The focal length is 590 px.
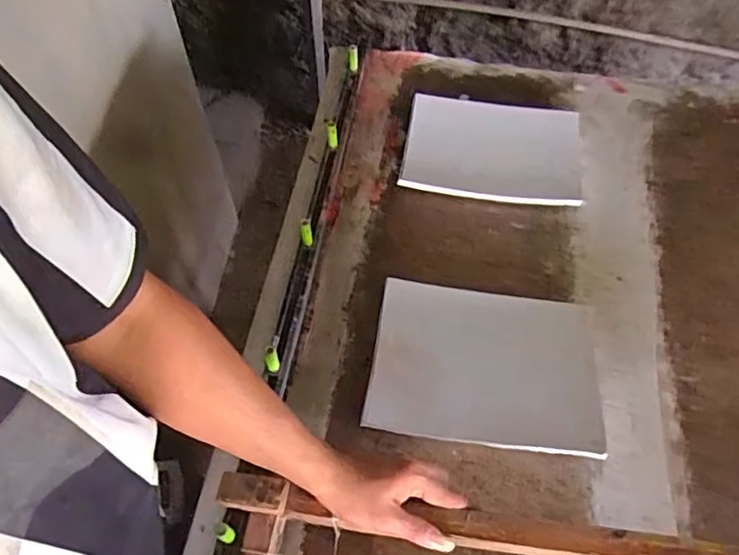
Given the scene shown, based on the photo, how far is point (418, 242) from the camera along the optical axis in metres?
0.82

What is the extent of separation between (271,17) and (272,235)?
0.63 meters

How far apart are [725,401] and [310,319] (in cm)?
50.9

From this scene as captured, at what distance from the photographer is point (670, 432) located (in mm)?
678

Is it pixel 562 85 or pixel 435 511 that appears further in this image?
pixel 562 85

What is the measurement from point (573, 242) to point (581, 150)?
17.0 cm

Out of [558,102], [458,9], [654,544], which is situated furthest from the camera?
[458,9]

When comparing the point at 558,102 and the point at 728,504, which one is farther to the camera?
the point at 558,102

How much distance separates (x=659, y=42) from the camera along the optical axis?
1633 millimetres

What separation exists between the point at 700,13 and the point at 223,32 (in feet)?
4.29

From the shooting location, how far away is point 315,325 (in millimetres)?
757

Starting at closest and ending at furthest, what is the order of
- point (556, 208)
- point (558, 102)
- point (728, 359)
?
point (728, 359) → point (556, 208) → point (558, 102)

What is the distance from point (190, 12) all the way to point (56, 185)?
154.1 cm

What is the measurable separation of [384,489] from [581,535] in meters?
0.19

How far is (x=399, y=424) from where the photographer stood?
2.231 ft

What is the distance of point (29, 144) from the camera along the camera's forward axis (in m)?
0.32

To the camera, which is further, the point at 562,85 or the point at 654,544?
the point at 562,85

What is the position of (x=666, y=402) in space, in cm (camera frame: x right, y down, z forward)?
(35.1, 14.7, 69.7)

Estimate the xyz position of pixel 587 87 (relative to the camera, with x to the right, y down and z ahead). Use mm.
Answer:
(362, -316, 982)

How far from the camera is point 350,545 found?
61.1 cm

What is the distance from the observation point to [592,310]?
30.22 inches

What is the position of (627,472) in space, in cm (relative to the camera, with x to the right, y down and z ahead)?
(28.4, 21.5, 64.9)

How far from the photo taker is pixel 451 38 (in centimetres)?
169.6
